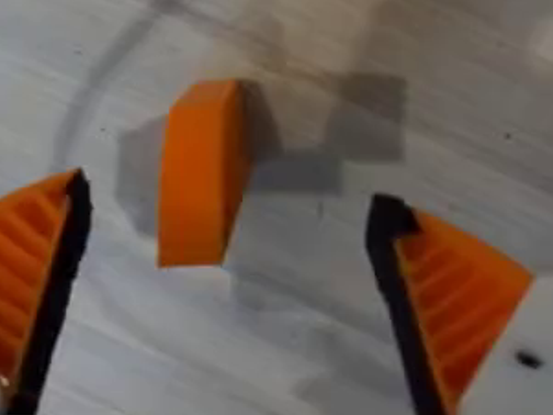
[request] The surface at <261, 382> is how far from the camera?
[reply] roughly 0.308 meters
[request] Where along the depth axis is the surface at <81, 160>, counting from the camera?
[reply] roughly 0.276 meters
[request] what's the real distance the surface at <359, 125> to the surface at <261, 382>
[reply] roughly 0.125 meters
[request] What's the range from the camera to the surface at <359, 125>?
[reply] roughly 0.265 meters
[request] Find the real distance, not the image one, between the surface at <39, 37> and the surface at <208, 230>.
[reply] roughly 0.124 meters
